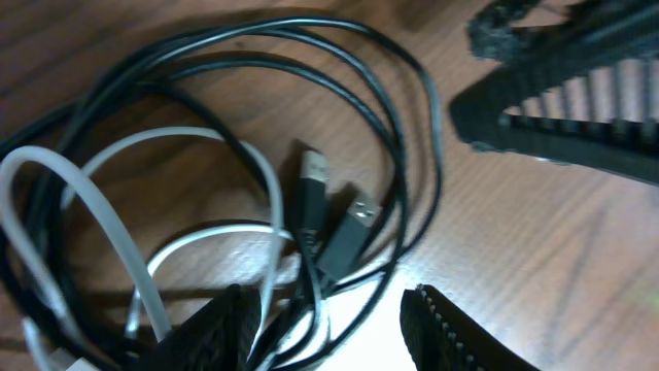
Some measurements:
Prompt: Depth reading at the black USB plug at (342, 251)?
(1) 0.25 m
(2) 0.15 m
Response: (2)

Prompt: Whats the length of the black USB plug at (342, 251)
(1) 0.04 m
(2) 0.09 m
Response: (1)

